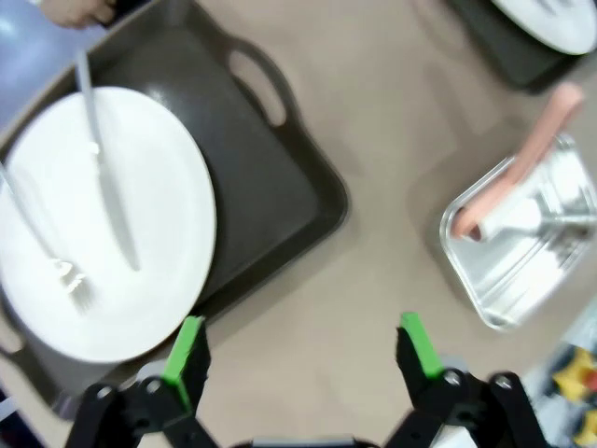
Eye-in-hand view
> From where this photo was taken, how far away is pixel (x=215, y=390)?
Approximately 0.295 m.
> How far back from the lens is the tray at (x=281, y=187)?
Maybe 0.295 m.
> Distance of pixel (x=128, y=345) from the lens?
I'd say 0.269 m.
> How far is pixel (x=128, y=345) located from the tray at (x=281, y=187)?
I'd say 0.201 m.
